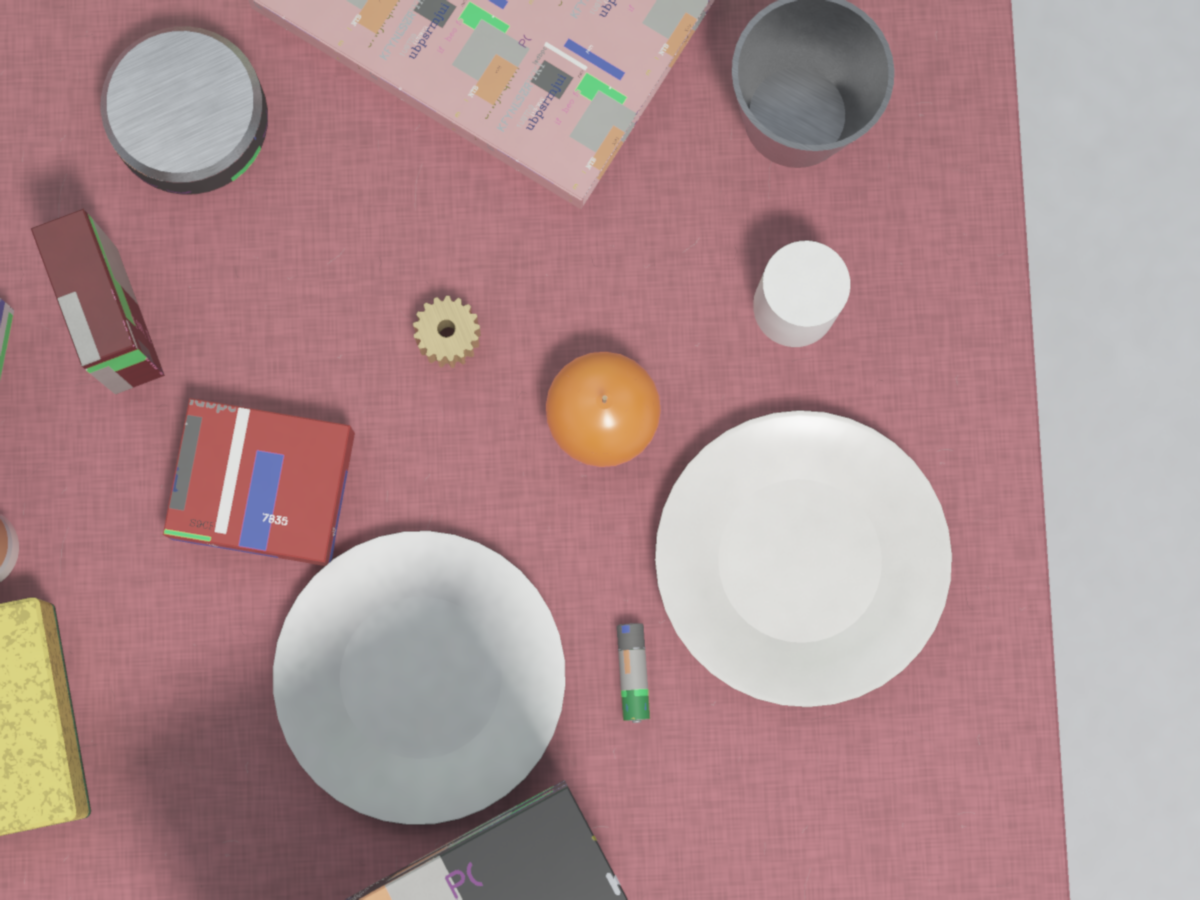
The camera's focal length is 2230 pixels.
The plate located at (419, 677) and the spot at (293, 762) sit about three inches from each other.
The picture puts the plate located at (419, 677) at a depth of forty-six inches.
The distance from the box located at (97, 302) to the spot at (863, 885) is nineteen inches.
